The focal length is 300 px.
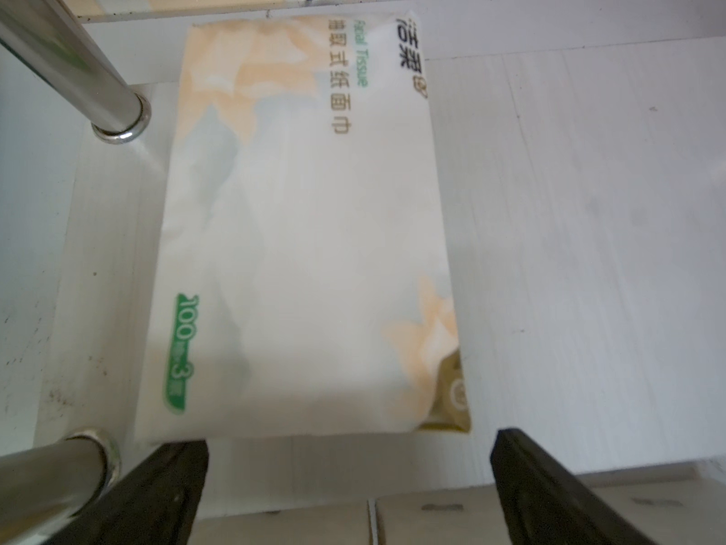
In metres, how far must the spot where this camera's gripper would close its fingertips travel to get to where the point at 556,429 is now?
0.088

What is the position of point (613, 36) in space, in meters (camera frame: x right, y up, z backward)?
(0.215, 0.191, -0.271)

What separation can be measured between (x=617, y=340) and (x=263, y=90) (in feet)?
0.549

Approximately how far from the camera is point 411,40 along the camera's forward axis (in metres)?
0.108

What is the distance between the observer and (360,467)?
0.120 meters

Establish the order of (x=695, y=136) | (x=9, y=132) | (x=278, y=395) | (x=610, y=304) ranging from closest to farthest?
(x=278, y=395), (x=610, y=304), (x=695, y=136), (x=9, y=132)

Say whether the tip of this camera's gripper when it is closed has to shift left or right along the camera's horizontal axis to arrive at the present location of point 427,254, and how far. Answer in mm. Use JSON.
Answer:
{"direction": "right", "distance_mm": 22}

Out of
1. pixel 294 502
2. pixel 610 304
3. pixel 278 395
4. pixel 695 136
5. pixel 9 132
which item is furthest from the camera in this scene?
pixel 9 132

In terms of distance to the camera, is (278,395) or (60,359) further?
(60,359)

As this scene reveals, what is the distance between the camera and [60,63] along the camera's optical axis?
0.389 ft

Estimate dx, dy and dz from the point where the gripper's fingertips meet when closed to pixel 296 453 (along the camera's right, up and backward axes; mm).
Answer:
(-23, -18, -25)

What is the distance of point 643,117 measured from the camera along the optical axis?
0.544 ft

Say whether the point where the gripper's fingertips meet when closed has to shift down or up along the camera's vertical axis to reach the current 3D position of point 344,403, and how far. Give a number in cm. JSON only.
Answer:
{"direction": "up", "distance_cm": 2.0}

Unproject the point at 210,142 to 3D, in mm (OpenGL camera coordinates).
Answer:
(-47, 37, -91)

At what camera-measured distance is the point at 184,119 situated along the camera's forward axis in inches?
3.72

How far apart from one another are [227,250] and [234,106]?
0.045 meters

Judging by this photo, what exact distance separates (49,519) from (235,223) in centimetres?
11.2

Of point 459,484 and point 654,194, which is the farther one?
point 654,194

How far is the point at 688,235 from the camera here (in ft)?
0.489

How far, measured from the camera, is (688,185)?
0.156 metres

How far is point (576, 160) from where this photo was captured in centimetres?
15.7

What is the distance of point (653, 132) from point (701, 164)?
0.086ft

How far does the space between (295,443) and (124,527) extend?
0.065m

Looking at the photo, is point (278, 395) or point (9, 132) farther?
point (9, 132)

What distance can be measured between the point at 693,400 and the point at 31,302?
0.364m

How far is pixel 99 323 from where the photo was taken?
130 millimetres

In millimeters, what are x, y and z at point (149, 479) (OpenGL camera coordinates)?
(-51, -46, -70)
